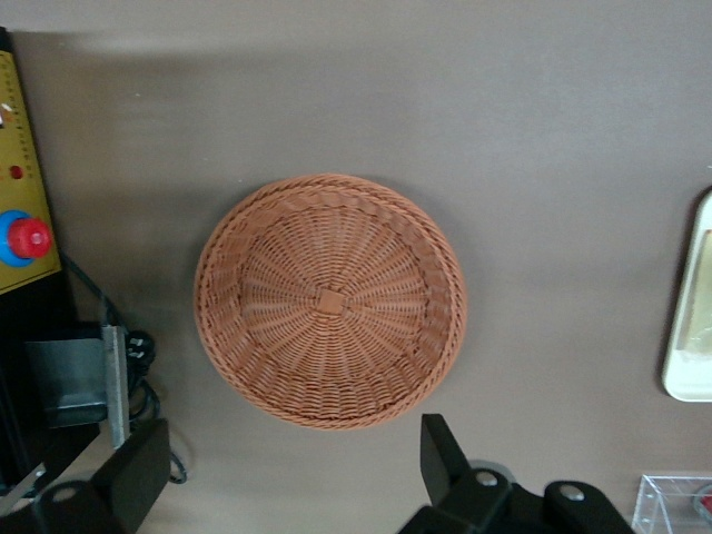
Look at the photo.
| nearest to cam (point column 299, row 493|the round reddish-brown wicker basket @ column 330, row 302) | round reddish-brown wicker basket @ column 330, row 302 |
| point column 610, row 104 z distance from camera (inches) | 17.4 |
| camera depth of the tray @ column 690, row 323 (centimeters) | 50.1 |
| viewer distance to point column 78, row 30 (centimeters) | 44.4 |
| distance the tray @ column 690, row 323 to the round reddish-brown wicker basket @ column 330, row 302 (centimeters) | 42.0 |
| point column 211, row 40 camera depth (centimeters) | 44.1 |
